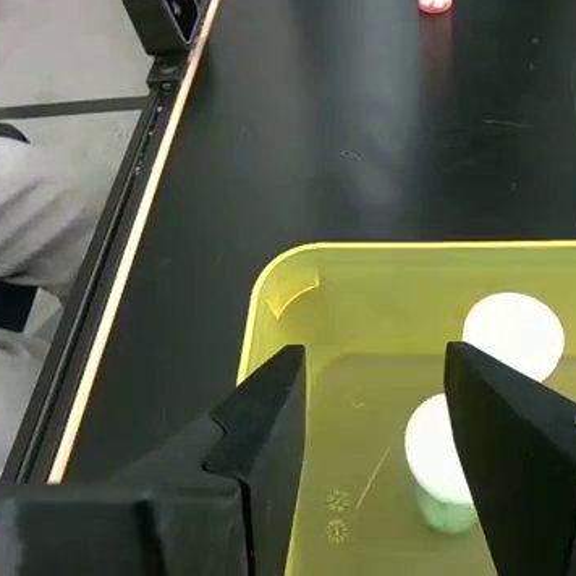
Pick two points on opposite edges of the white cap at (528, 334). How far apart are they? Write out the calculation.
Real size ≈ 2.5 cm
Opposite edges: (474, 305), (561, 353)
Size in pixels = √((561 − 474)² + (353 − 305)²) = 99 px
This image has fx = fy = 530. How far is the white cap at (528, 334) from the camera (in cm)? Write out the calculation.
Distance = focal length × real size / size in pixels = 530 × 2.5 / 99 = 13.4 cm
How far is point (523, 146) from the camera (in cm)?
25.8
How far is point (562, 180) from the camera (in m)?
0.24
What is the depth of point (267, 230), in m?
0.24
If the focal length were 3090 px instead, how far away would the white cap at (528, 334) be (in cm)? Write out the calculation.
Distance = focal length × real size / size in pixels = 3090 × 2.5 / 99 = 78.0 cm
